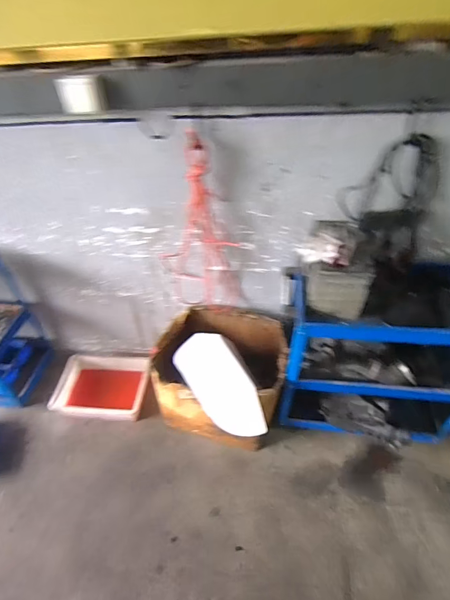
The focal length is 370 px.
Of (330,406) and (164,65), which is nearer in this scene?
(164,65)

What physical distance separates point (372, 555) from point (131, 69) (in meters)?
1.801

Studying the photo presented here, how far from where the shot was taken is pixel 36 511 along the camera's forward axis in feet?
4.710

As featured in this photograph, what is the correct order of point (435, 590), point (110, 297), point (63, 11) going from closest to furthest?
point (63, 11) → point (435, 590) → point (110, 297)

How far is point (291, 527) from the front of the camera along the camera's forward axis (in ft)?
4.443

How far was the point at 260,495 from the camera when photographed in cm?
147.6

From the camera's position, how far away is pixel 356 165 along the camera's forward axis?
1230mm

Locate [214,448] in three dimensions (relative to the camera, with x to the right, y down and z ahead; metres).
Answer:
(-0.048, 0.693, 1.637)

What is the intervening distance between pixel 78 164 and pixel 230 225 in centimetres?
59.1

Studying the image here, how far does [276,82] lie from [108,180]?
653 millimetres

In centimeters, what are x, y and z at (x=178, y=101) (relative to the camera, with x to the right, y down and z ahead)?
(-14.0, -57.5, 116.3)

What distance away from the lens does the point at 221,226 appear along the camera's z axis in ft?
4.572

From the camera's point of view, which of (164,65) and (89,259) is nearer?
(164,65)

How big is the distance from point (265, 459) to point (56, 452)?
0.973 m

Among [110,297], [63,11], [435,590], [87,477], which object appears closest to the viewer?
[63,11]

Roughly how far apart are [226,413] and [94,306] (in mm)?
896

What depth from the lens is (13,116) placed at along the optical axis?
1.260 m

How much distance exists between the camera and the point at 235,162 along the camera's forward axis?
4.169 ft

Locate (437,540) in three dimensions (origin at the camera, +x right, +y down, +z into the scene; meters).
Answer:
(0.806, 0.916, 1.319)

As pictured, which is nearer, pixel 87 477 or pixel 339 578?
pixel 339 578

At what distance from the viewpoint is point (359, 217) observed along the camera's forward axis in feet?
4.139

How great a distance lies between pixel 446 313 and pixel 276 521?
3.267 ft

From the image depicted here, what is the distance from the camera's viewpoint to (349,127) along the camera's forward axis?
46.76 inches
